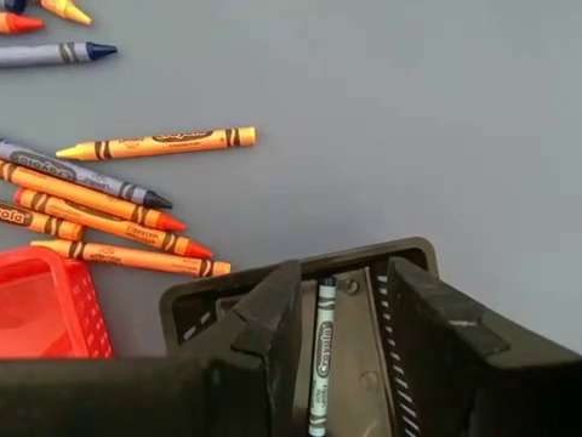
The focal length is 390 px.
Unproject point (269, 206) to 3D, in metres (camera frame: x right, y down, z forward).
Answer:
(-0.010, -0.006, 0.203)

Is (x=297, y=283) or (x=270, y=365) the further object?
(x=297, y=283)

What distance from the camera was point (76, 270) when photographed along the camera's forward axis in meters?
0.174

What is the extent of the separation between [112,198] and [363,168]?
0.125m

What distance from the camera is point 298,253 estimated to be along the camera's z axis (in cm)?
20.6

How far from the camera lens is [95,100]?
0.190m

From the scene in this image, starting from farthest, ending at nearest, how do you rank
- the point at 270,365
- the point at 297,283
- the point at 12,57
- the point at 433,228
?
the point at 433,228 > the point at 12,57 > the point at 297,283 > the point at 270,365

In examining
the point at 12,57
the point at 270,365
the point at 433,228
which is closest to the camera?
the point at 270,365

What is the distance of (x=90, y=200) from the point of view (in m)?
0.186

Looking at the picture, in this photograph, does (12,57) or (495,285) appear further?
(495,285)

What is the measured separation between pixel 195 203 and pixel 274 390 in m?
0.142

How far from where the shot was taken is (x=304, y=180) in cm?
20.5

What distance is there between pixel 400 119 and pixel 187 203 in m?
0.119

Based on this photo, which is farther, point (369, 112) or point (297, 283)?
point (369, 112)

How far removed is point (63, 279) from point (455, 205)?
0.620 feet

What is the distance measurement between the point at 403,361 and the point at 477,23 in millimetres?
199

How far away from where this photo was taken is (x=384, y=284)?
20.2 cm

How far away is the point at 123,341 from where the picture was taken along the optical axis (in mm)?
198

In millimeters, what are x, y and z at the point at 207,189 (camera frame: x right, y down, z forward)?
(-41, -14, 199)

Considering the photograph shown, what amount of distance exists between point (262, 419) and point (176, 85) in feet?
0.562

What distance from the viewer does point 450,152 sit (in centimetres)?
21.4

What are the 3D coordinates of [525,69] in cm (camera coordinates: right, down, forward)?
(13.3, -8.4, 21.7)

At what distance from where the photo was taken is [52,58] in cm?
18.3
